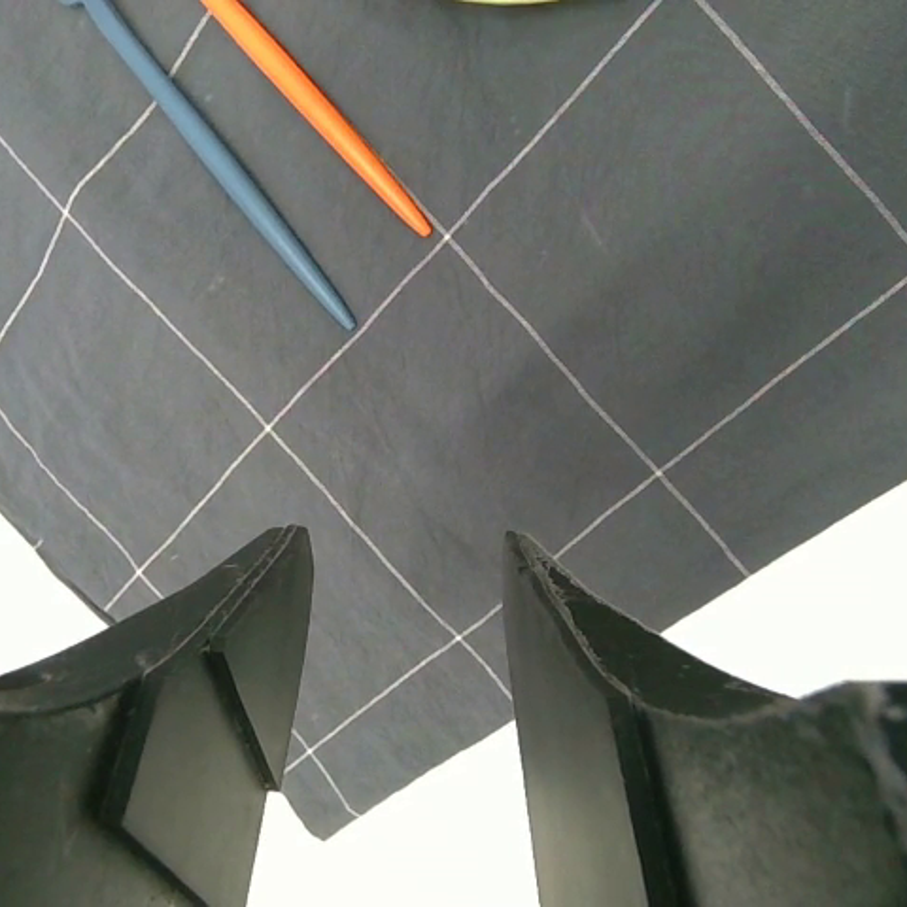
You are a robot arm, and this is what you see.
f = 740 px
Q1. From the jaws, how far left or right is the blue stick at (214, 152)? Measure in millimeters. Tell me briefly.
A1. That's 62 mm to the left.

Q2. left or right for the orange stick at (269, 55)
Tell me briefly.
A2. Hmm, left.

Q3. Estimate how much forward motion is left before the fingertips come level with the blue stick at (214, 152). Measure in millimeters. Tell me briefly.
A3. 134 mm in the pointing direction.

Q4. how far is the orange stick at (269, 55) in front of gripper along the direction its pointing
Measure in millimeters. Tell me briefly.
A4. Around 144 mm forward.

